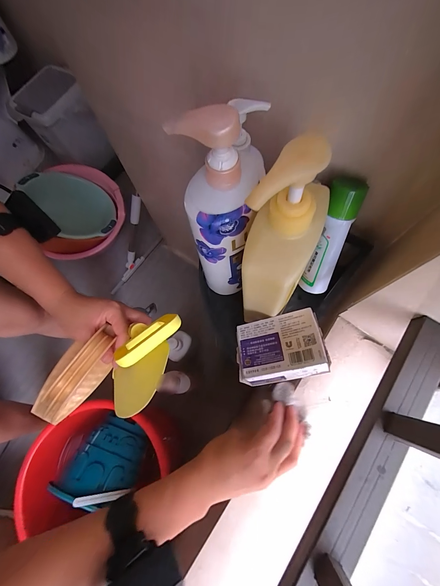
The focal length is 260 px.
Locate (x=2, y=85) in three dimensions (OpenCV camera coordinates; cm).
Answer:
(-97.2, -93.2, 114.4)

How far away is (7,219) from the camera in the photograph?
32.8 centimetres

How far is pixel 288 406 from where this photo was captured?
34.8 centimetres

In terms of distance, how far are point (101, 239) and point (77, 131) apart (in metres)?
0.477

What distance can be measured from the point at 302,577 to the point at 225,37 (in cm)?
49.0

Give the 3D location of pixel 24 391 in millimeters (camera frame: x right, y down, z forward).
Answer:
(-809, 407, 1056)

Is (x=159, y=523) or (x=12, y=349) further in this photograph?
(x=12, y=349)

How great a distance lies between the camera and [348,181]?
29.8 centimetres

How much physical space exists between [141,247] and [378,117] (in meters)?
0.891

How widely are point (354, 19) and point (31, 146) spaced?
1663 millimetres

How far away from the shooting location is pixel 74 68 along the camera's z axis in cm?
54.8

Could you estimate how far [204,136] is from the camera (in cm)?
18.9

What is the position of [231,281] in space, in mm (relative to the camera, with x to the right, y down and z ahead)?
(17, -17, 374)

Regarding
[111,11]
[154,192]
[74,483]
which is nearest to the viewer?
[111,11]

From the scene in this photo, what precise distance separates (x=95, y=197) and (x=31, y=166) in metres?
0.645

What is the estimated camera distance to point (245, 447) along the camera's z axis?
297 millimetres

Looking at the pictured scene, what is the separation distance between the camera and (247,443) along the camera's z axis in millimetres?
299

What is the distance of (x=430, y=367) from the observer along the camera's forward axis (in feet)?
0.790

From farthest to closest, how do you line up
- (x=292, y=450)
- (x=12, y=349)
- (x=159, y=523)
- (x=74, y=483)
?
(x=12, y=349) → (x=74, y=483) → (x=292, y=450) → (x=159, y=523)

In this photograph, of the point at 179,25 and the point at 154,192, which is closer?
the point at 179,25

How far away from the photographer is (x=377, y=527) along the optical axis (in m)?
0.324

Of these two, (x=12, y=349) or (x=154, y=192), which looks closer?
(x=154, y=192)

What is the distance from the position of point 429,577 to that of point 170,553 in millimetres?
335
